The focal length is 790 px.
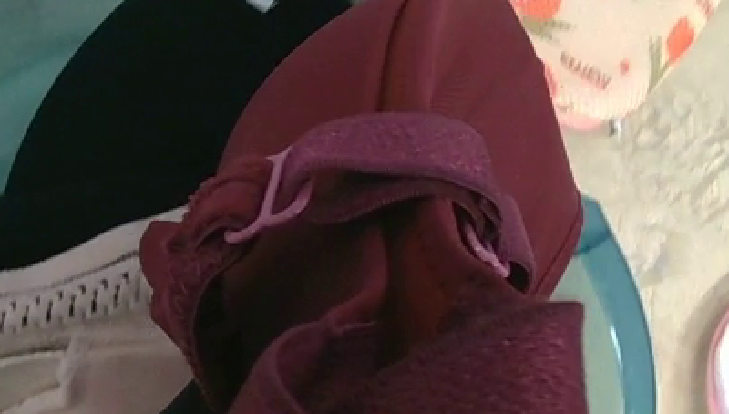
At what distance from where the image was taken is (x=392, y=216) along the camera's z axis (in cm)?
9.4

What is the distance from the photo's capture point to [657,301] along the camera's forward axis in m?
0.343

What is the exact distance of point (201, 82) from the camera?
18.7 cm

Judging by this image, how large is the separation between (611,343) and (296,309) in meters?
0.152

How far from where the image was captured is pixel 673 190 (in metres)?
0.356

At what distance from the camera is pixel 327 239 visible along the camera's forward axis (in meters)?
0.095

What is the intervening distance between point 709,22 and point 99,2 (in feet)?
0.925

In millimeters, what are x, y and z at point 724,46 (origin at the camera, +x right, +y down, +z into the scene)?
(172, -77, 383)

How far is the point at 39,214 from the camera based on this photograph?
17.1cm

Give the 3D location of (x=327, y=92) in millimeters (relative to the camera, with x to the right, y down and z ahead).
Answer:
(-6, -16, 113)

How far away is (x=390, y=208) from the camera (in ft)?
0.307

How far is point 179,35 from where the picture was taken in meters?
0.189

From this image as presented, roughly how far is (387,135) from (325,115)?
18mm

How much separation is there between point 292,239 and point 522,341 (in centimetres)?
3.2

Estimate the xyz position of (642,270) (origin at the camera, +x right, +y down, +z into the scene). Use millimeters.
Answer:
(119, 28, 342)

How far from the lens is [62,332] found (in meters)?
0.150

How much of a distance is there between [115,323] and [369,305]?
81 mm
